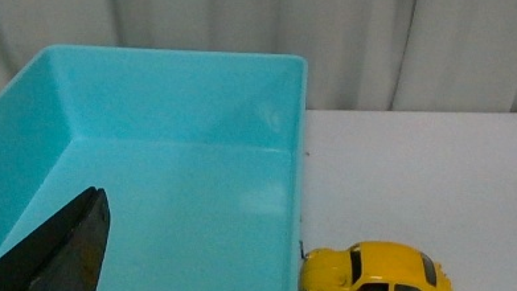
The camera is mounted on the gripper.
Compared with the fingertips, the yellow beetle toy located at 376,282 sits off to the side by 6.4 centimetres to the right.
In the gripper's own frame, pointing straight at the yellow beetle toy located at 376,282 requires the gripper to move down.
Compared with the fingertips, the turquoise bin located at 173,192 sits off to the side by 8.9 centimetres to the left.
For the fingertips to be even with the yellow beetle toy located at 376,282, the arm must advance 15.5 centimetres.
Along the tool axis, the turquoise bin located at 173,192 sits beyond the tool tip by 27.5 centimetres.
